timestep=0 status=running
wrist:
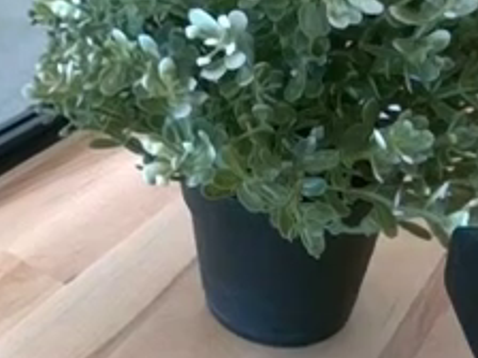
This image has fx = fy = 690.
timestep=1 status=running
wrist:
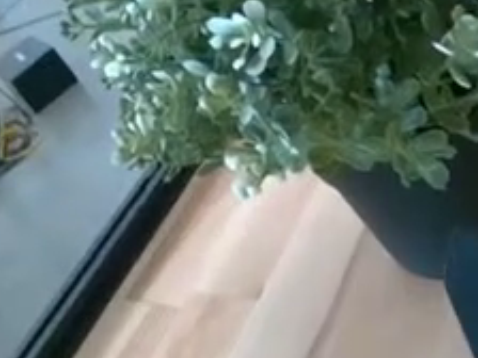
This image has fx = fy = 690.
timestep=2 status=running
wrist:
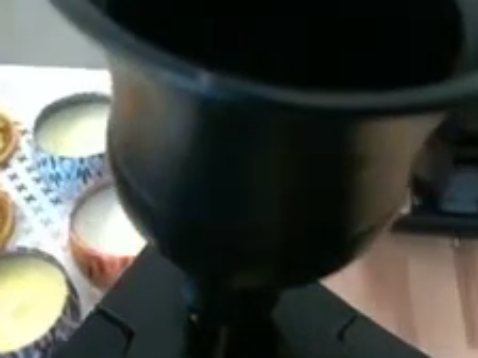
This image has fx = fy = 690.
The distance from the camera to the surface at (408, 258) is 505 millimetres.
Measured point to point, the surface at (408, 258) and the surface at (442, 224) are 34 millimetres apart.
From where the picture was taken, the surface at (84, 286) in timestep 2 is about 328 millimetres away.
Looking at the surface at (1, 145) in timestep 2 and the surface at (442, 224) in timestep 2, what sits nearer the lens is the surface at (1, 145) in timestep 2.
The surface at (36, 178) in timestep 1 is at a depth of 2972 millimetres.
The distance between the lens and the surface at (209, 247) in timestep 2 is 67 millimetres.
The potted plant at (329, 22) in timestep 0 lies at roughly 170 millimetres from the camera.
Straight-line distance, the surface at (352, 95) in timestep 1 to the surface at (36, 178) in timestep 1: 2930 millimetres.
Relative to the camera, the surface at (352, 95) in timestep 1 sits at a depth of 192 millimetres.
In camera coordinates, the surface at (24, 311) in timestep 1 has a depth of 2290 millimetres.
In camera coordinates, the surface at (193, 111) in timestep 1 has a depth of 212 millimetres.
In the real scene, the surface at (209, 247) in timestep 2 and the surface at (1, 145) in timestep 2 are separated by 340 millimetres, point to point.
